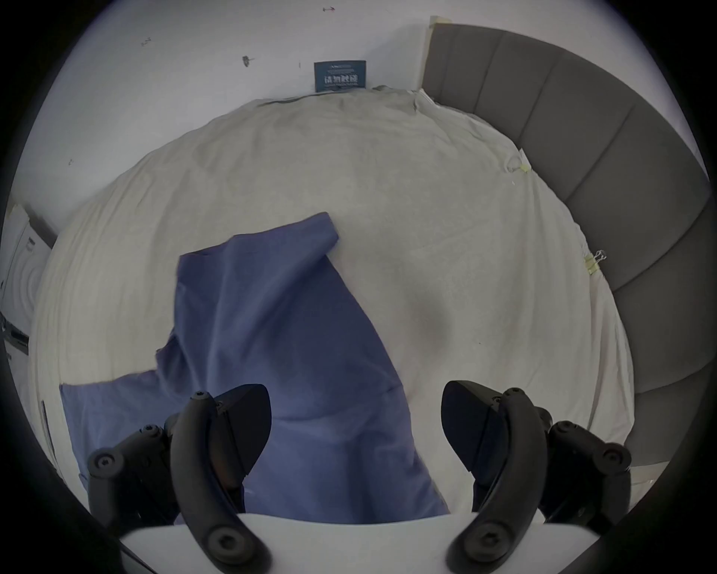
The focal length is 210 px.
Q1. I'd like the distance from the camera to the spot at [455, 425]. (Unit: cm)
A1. 10.4 cm

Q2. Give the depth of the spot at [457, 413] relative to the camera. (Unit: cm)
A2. 10.6 cm

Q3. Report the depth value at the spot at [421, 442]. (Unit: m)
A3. 0.124 m

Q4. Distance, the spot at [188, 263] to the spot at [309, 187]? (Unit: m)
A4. 0.158 m

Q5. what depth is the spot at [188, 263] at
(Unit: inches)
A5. 6.6 in

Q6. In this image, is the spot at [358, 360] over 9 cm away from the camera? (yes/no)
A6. yes

